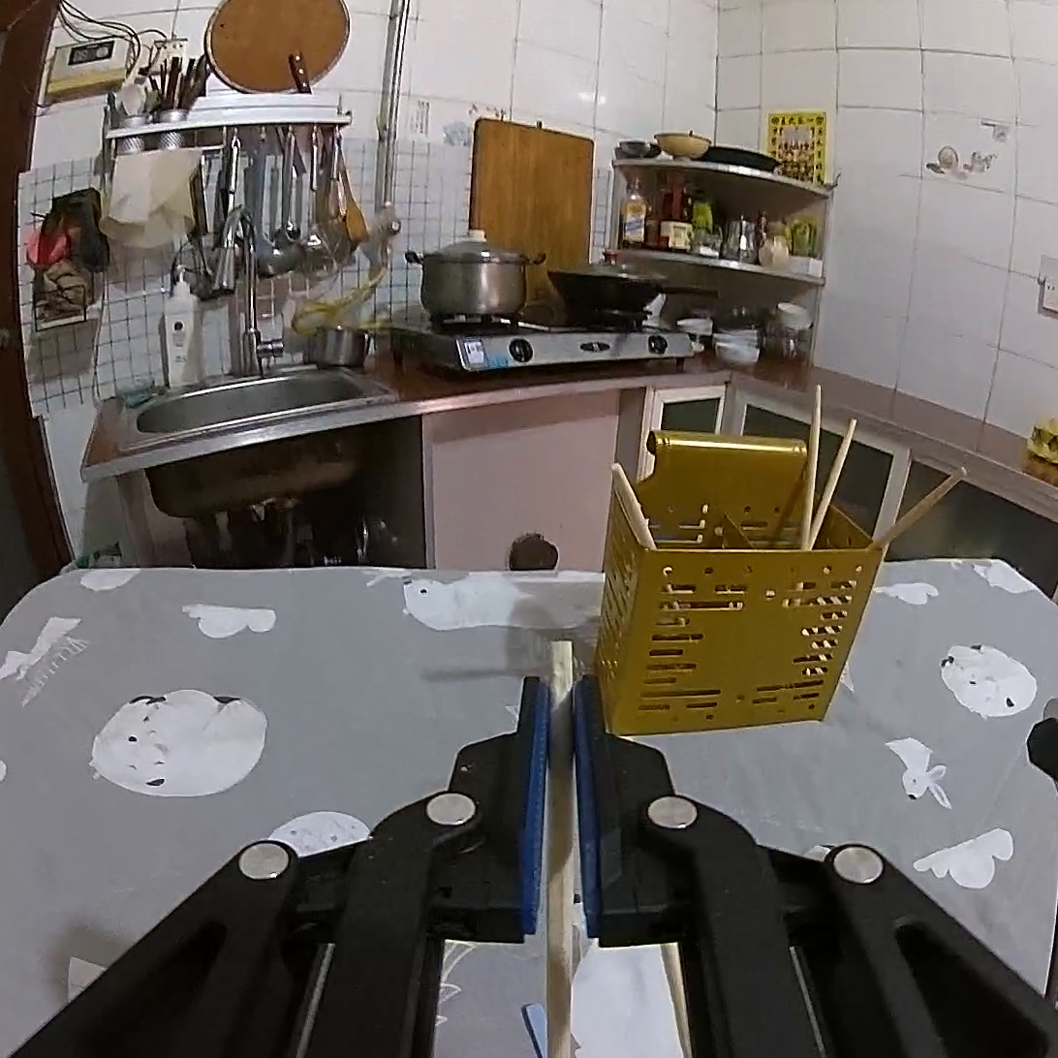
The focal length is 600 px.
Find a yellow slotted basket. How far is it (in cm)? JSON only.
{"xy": [723, 628], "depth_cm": 32.6}
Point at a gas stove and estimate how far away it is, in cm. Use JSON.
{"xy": [443, 344], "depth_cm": 116.6}
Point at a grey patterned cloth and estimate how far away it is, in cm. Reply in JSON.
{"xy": [82, 672], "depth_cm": 32.4}
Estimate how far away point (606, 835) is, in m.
0.07
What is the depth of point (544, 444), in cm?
133.2
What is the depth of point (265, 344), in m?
1.21
